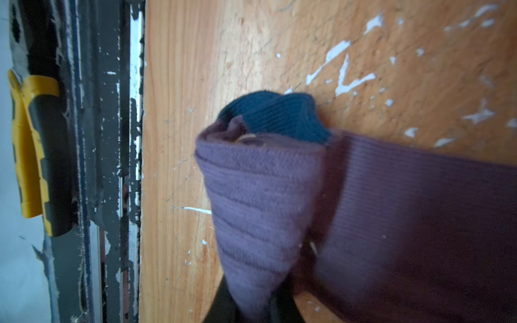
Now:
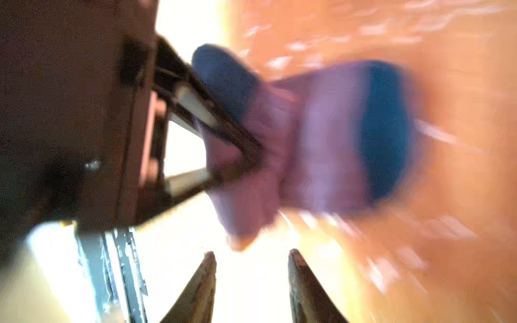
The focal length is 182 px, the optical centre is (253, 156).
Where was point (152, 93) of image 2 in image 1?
moved
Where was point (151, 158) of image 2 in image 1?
moved
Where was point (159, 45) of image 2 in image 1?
moved
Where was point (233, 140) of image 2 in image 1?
moved
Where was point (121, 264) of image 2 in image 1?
[106, 284]
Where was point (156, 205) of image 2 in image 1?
moved
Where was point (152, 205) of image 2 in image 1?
moved
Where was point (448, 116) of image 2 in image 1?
out of view
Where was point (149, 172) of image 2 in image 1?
moved
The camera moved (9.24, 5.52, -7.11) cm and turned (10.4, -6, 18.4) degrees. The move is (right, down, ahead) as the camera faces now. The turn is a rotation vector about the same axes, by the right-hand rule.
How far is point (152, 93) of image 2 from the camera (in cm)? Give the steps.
Match in image 1: it moved, so can't triangulate
Estimated depth ≈ 6.4 cm
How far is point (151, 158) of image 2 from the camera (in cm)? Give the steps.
Match in image 1: it moved, so can't triangulate
Estimated depth ≈ 6.7 cm
